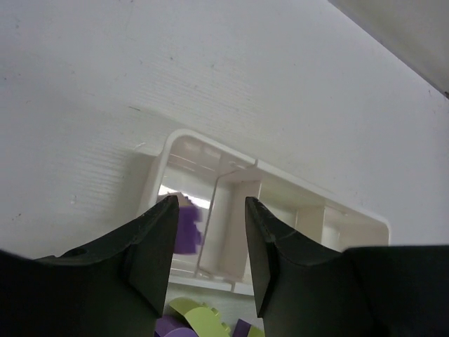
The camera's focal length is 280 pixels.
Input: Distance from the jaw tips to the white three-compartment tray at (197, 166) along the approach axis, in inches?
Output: about 2.8in
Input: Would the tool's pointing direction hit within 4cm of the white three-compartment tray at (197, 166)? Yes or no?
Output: no
